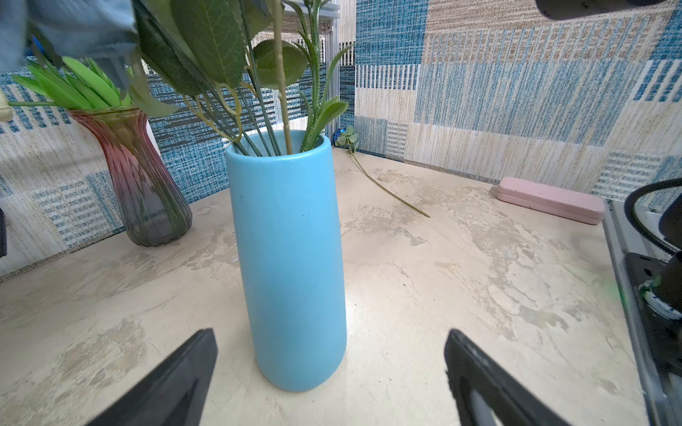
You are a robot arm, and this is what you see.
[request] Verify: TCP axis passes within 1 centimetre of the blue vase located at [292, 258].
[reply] Nope.
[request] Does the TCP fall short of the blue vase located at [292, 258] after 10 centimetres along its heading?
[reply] Nope.
